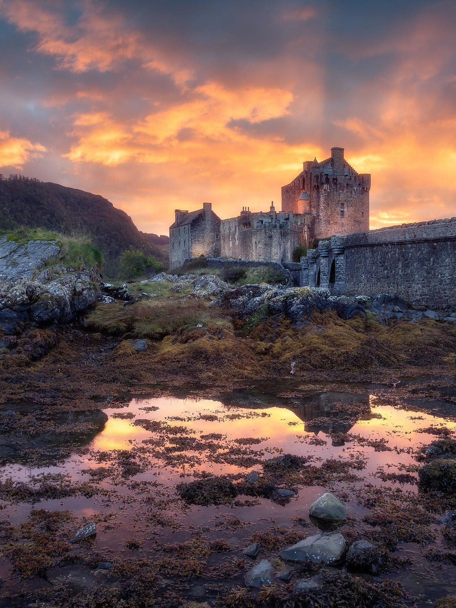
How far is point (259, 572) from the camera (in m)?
3.383
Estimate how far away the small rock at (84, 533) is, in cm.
392.8
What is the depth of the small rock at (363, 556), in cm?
354.7
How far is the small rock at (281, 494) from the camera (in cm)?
478.5
